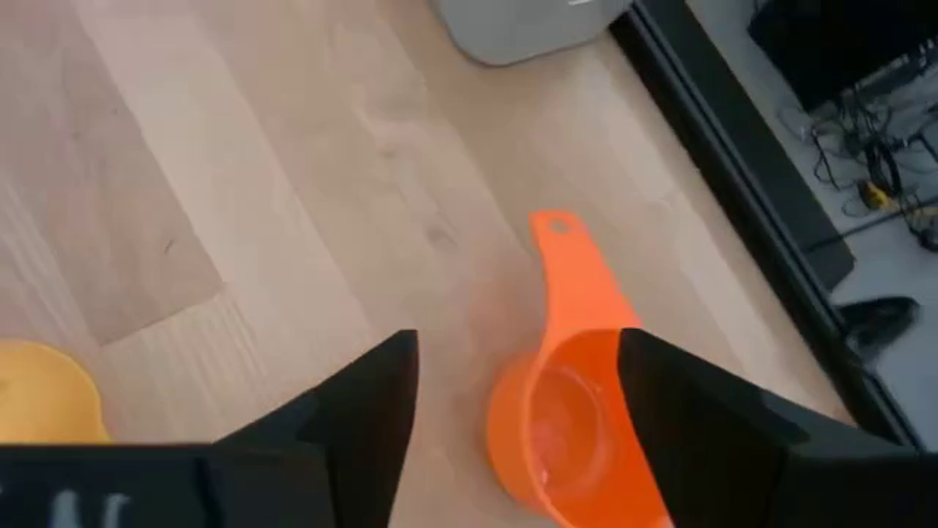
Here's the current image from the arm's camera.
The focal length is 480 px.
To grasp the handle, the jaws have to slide right.
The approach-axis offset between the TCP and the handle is 0.085 m.
